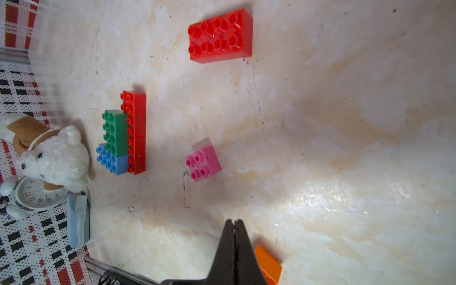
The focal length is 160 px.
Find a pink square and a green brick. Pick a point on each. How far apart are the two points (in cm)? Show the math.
Pink square: at (201, 161), depth ≈ 18.8 cm
Green brick: at (116, 125), depth ≈ 24.3 cm
Gap in the image plane ≈ 14.7 cm
Depth gap = 24.3 - 18.8 = 5.5 cm
Straight-line distance = sqrt(gap in the image plane^2 + depth gap^2) = sqrt(14.7^2 + 5.5^2) = 15.7 cm
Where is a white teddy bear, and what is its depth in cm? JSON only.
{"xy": [53, 153], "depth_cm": 35.6}
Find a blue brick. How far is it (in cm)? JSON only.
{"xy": [116, 164], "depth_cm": 26.0}
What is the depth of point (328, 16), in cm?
12.3
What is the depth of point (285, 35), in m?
0.14
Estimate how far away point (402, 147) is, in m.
0.11
